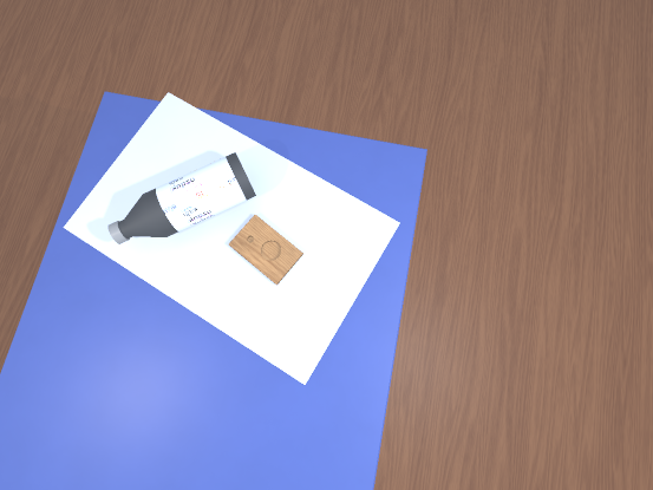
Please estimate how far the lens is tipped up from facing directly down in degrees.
13
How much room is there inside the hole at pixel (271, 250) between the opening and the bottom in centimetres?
0.5
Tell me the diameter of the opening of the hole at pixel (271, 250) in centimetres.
2.9
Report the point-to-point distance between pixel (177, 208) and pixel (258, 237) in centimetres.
11.5
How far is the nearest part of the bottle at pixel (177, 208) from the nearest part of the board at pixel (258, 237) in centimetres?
2.3
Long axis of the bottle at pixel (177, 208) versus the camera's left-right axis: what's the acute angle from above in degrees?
27
